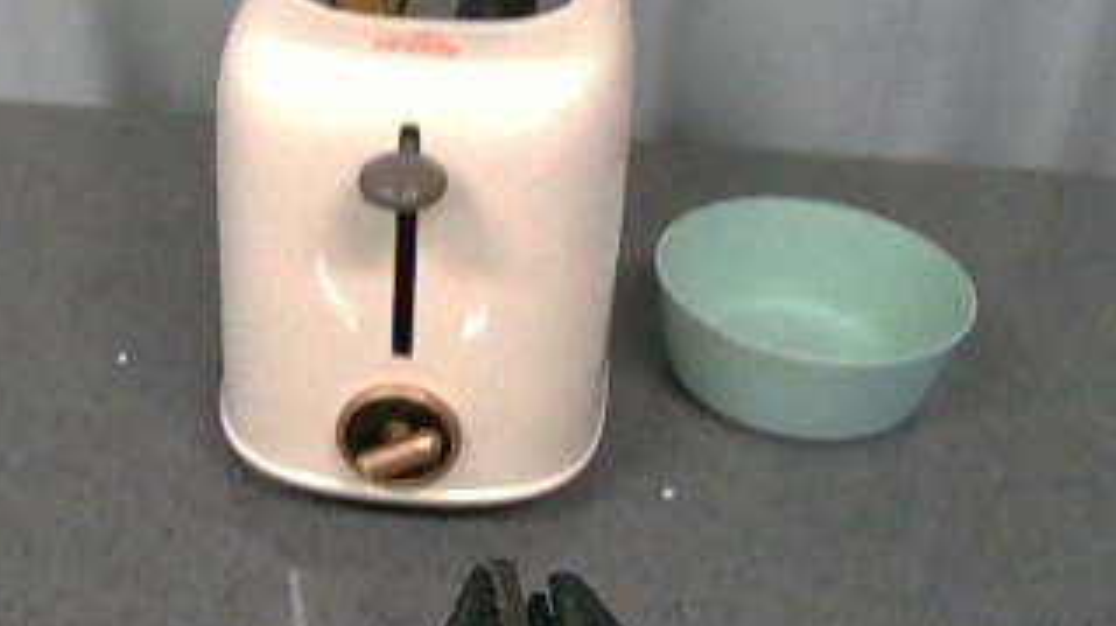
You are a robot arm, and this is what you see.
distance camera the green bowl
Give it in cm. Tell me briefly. Roughly 58.6 centimetres.
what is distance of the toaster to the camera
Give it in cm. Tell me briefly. The depth is 37.8 centimetres.
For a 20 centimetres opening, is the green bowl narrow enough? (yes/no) Yes.
